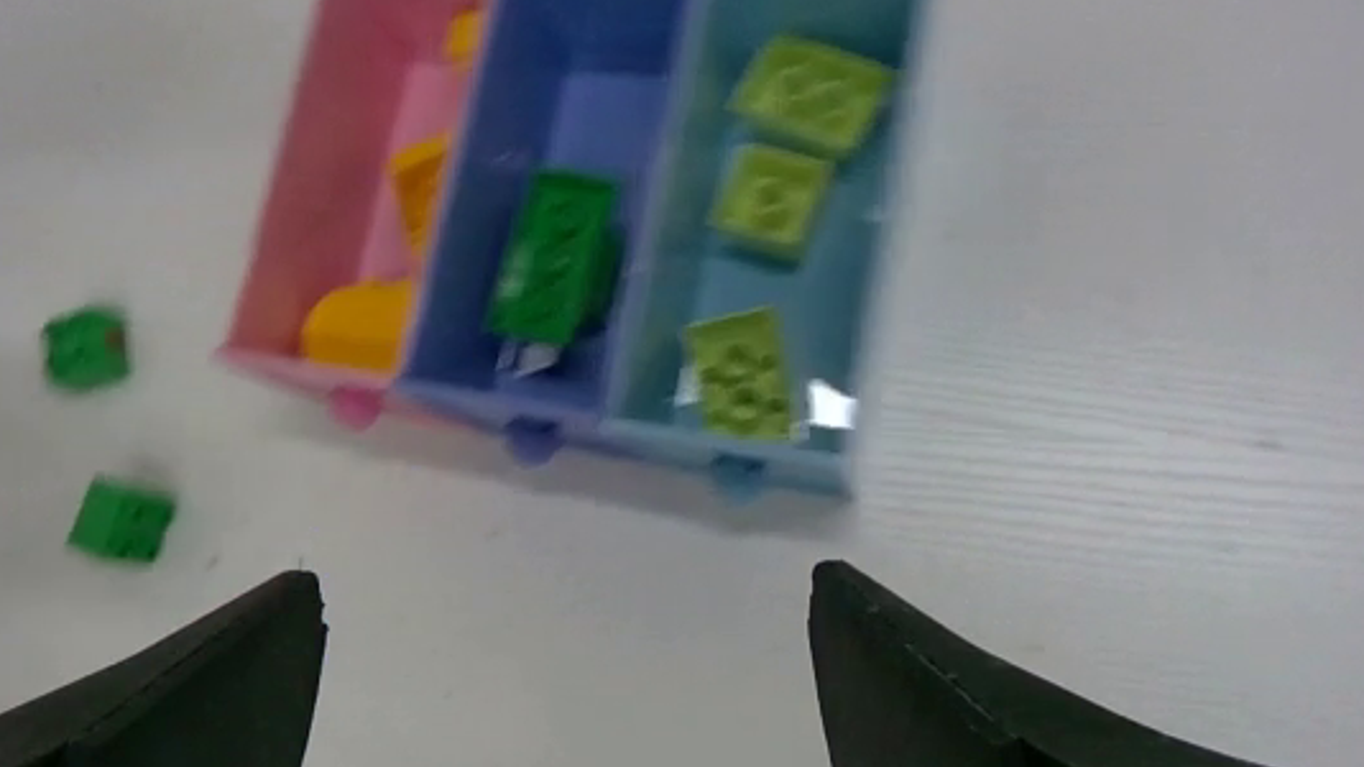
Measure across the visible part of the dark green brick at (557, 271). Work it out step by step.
True span ≈ 6.5 cm
Edges: (533, 344), (589, 177)
Span in the image = √((589 - 533)² + (344 - 177)²) = 176 px
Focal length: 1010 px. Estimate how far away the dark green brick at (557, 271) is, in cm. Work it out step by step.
Distance from the camera = focal length × true span / span in the image = 1010 × 6.5 / 176 = 37.3 cm
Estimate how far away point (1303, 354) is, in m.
0.322
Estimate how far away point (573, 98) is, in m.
0.413
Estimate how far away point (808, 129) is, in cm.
35.4
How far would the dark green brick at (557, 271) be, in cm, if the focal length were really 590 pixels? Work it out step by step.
Distance from the camera = focal length × true span / span in the image = 590 × 6.5 / 176 = 21.8 cm
